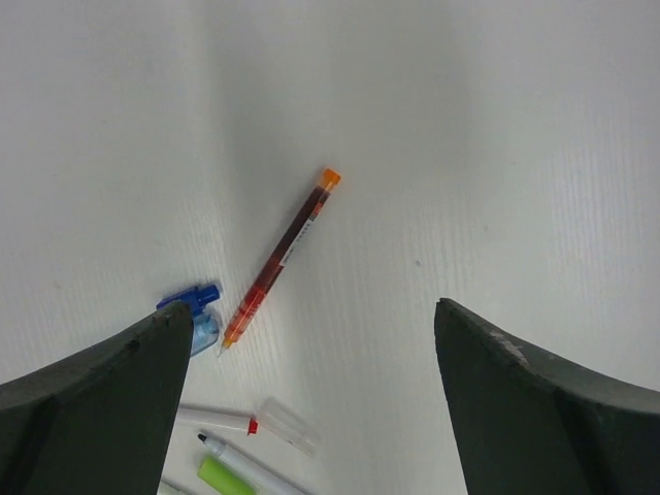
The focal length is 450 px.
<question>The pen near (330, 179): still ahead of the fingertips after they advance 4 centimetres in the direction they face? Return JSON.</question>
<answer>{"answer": true}</answer>
